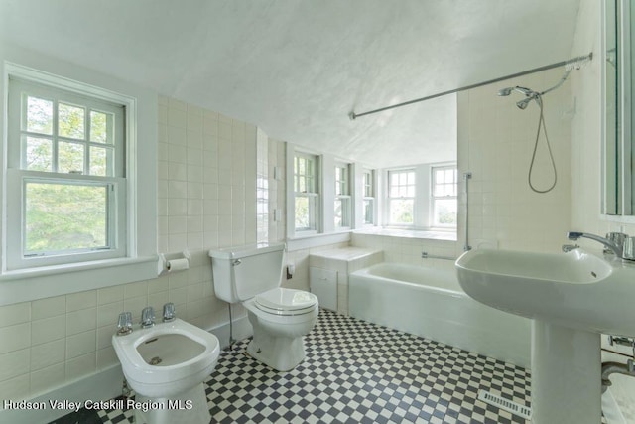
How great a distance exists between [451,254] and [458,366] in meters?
1.17

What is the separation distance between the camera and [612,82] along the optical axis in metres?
1.03

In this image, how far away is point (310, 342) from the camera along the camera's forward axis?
2174 millimetres

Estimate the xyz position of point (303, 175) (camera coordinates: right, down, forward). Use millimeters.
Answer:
(-173, -442, 3127)

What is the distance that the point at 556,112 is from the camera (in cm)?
205

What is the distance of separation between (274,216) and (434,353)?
1814 millimetres

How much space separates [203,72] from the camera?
67.7 inches

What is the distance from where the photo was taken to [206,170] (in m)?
2.00

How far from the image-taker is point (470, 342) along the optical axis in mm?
2012

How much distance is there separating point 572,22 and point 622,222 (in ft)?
5.28

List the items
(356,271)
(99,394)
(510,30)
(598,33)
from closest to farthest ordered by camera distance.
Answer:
(598,33) < (99,394) < (510,30) < (356,271)

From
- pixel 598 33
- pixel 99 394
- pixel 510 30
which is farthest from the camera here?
pixel 510 30

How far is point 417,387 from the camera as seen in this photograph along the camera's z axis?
1.60 metres

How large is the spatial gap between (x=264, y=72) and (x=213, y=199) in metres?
1.02

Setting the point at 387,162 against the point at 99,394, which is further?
the point at 387,162

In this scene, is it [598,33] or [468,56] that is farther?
[468,56]

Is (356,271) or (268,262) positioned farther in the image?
(356,271)

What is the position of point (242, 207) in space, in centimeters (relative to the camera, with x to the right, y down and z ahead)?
(-65, -4, 226)

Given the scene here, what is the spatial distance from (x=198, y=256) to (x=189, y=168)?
66 centimetres

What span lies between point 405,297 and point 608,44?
1.98 meters

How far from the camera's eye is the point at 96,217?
160 centimetres

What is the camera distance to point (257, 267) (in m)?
2.05

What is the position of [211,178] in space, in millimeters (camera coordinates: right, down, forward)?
(-828, -264, 2033)
